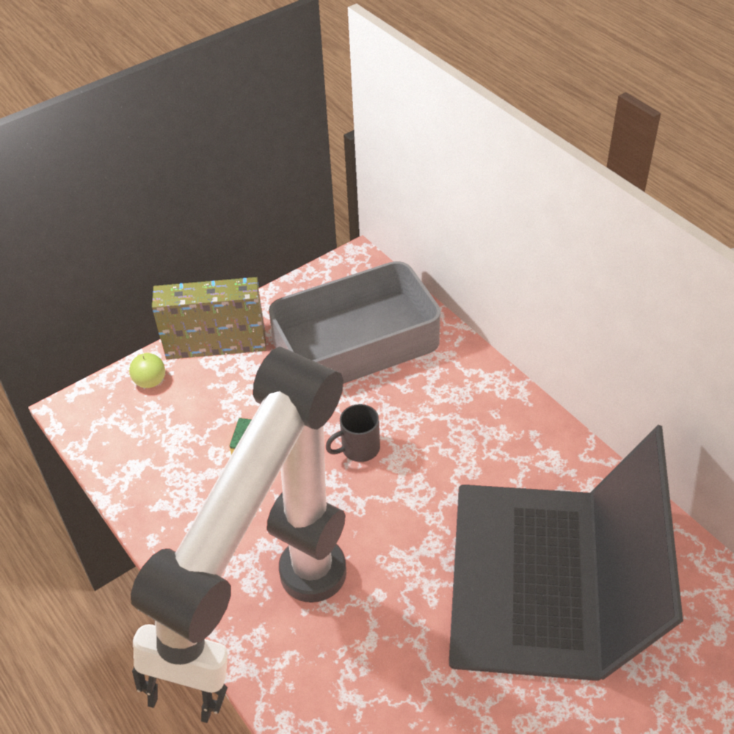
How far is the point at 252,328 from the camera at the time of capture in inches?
81.80

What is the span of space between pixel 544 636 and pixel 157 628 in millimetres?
649

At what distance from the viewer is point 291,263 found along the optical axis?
2490mm

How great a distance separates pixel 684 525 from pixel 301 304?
2.821 ft

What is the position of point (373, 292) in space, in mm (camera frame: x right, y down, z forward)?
(15, -157, 2201)

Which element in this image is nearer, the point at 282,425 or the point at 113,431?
the point at 282,425

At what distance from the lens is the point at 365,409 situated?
1.92 metres

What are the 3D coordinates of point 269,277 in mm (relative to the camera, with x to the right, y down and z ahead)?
(-231, -213, 2472)

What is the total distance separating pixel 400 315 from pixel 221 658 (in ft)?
3.17

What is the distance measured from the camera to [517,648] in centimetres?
165.9

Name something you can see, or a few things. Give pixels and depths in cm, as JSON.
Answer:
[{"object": "box", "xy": [209, 318], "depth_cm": 204.6}, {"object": "mug", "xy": [357, 442], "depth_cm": 188.8}]

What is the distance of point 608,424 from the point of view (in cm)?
190.3

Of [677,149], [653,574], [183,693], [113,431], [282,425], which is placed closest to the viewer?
[282,425]

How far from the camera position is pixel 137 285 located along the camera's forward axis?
2230 mm

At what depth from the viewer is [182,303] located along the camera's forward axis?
2014mm

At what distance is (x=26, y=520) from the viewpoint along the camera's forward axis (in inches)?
116.13

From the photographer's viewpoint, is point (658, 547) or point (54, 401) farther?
point (54, 401)

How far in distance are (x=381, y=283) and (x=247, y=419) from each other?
1.429ft
